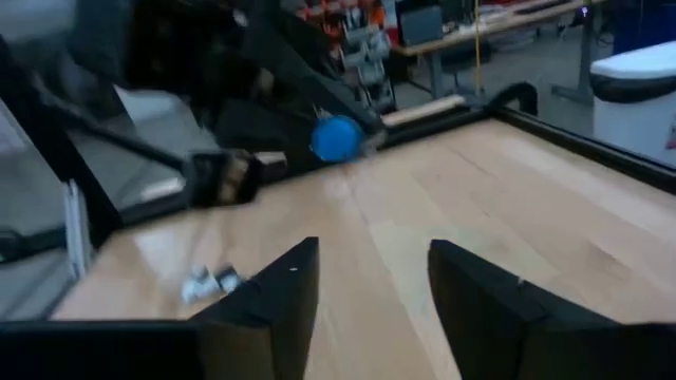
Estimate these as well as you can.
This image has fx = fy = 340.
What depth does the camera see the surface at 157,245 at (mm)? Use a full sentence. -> The range from the camera to the surface at 157,245 is 527 mm.
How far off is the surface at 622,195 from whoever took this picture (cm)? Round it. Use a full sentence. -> The camera sees the surface at 622,195 at a depth of 37 cm.
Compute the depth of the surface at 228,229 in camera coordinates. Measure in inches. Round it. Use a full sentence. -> The camera sees the surface at 228,229 at a depth of 20 in.
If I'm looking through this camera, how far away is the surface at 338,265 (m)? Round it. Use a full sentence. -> From the lens, the surface at 338,265 is about 0.38 m away.
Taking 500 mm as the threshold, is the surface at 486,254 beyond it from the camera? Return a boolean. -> false
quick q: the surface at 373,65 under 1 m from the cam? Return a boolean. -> false
